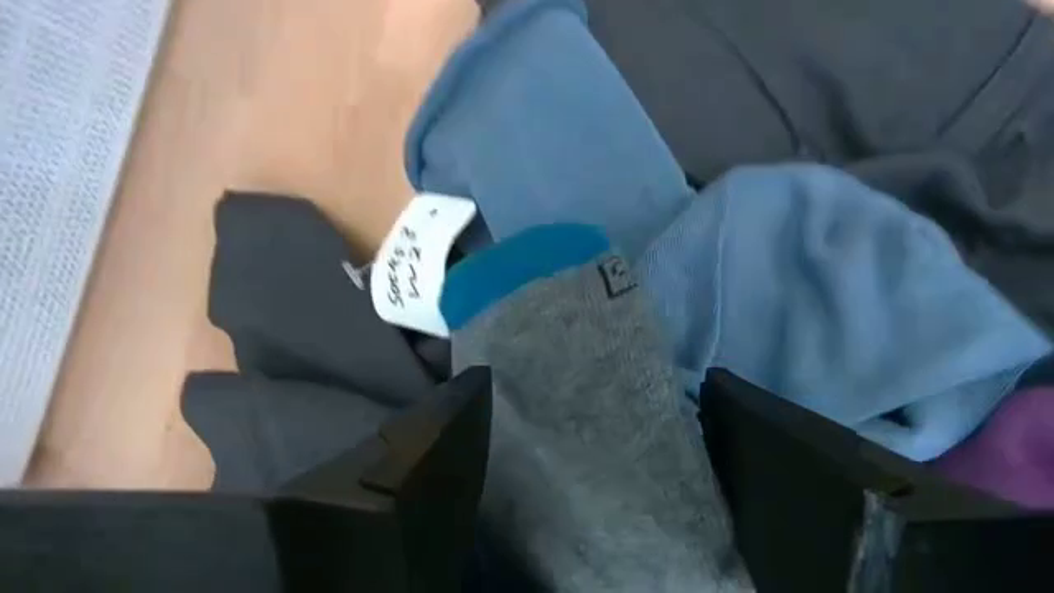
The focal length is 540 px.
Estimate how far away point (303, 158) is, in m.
0.235
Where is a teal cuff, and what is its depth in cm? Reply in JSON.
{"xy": [524, 269], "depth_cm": 12.3}
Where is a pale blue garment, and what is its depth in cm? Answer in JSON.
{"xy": [824, 280], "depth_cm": 15.2}
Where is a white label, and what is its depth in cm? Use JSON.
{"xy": [412, 264], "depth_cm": 17.8}
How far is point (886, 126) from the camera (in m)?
0.185
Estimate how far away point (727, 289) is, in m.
0.156
